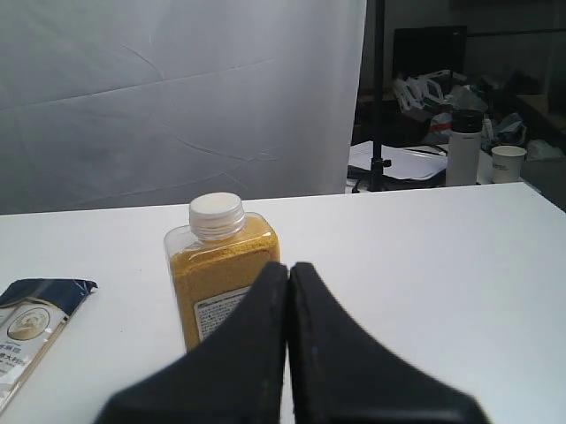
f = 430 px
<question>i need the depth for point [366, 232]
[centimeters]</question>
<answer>Point [366, 232] sits about 58.6 cm away.</answer>
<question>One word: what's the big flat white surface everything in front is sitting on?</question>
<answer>Table</answer>
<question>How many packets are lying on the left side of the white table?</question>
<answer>There is one packet there.</answer>
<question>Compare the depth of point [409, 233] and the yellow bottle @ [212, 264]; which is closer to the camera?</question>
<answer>The yellow bottle @ [212, 264] is closer to the camera.</answer>
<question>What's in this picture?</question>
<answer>A white table with a white-capped container of yellowish-brown contents and a dark packet on it, a grey partition behind, and a dark gripper at the bottom edge.</answer>
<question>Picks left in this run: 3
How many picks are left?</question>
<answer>3 picks left</answer>
